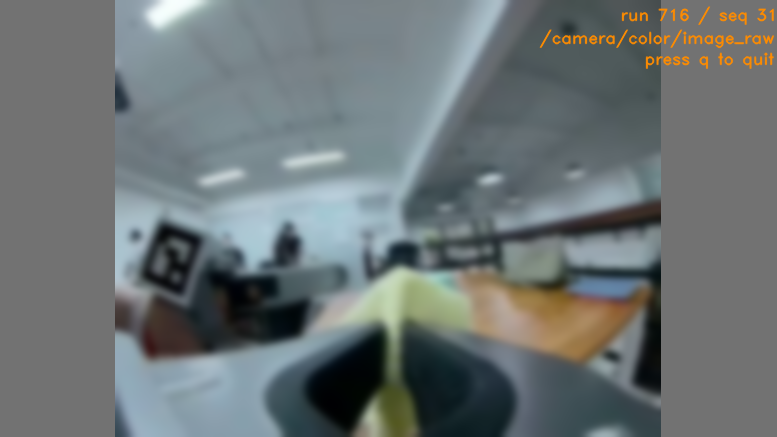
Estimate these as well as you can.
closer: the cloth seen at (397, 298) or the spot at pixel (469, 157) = The cloth seen at (397, 298).
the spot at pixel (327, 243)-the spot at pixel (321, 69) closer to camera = The spot at pixel (321, 69).
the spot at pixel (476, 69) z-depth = 1.1 metres.
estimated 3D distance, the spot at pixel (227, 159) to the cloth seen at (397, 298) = 5.7 metres.
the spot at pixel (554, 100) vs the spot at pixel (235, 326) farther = The spot at pixel (554, 100).
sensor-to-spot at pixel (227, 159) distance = 3.9 metres.
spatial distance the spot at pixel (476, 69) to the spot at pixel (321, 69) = 2.4 metres.
